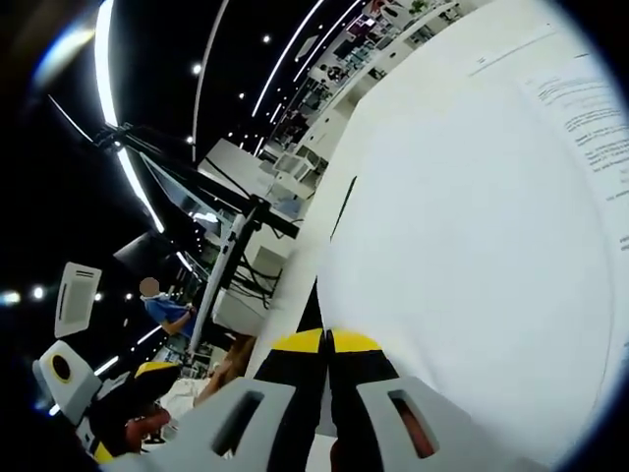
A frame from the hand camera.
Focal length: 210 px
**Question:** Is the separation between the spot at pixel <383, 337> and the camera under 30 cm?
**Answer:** yes

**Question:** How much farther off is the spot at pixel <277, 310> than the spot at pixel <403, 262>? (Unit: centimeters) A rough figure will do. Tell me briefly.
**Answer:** Just about 19 cm.

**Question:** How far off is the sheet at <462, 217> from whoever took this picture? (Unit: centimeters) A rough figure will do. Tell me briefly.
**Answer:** 12 cm from the camera.

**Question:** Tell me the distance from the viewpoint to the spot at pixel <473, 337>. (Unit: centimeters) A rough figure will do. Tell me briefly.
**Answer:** The spot at pixel <473, 337> sits about 8 cm away.

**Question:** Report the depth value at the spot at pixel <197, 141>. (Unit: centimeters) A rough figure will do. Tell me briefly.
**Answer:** Roughly 340 cm.

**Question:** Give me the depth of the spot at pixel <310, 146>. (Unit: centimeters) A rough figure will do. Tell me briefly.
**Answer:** That's 257 cm.

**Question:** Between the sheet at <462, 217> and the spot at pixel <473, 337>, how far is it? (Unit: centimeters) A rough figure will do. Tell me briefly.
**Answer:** They're about 8 cm apart.

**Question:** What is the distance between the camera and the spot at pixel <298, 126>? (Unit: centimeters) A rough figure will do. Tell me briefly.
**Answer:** It's 431 cm away.

